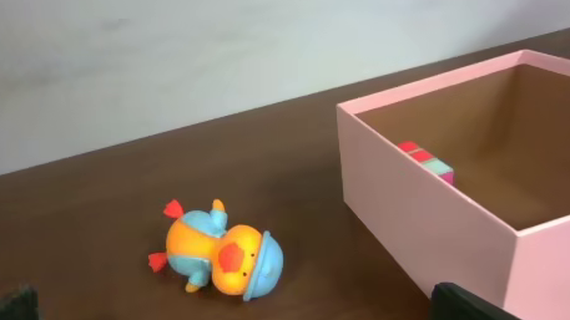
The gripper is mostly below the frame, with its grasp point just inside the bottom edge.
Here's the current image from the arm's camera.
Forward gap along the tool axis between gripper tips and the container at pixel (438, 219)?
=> 13.2cm.
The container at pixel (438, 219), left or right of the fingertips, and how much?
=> Right 11.9cm.
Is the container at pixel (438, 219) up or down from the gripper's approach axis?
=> Down.
